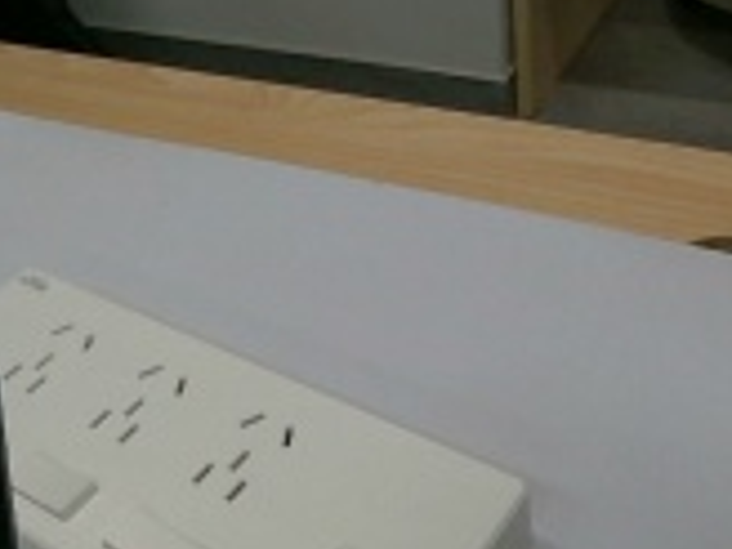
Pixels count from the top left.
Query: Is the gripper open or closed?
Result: It can't be told from this photo, since the gripper's jaws aren't clearly in view.
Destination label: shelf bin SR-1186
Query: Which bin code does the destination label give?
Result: The label gives bin code SR-1186.
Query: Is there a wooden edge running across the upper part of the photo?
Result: Yes, there is.
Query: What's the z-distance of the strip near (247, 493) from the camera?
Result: 0.269 meters
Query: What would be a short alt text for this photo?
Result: White power strip on a pale surface
